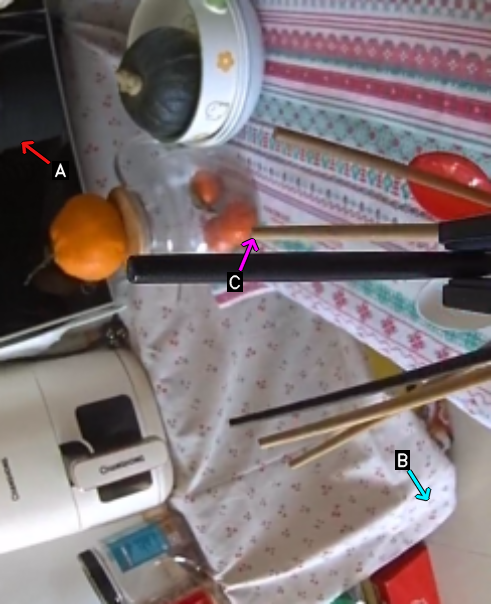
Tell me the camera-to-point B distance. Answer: 31.0 inches
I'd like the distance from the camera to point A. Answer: 23.8 inches
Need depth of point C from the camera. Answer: 22.1 inches
